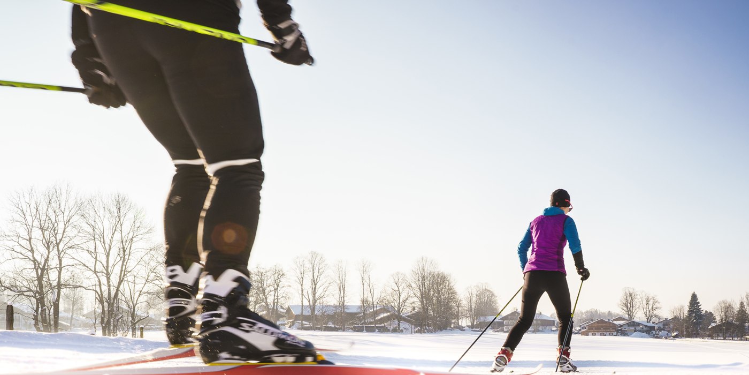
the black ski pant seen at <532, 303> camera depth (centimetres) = 403.4
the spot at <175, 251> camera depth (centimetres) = 194.2
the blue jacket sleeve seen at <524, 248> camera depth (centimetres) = 437.4
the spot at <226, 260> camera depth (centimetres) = 163.2
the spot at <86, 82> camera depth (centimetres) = 209.0
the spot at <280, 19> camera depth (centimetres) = 181.2
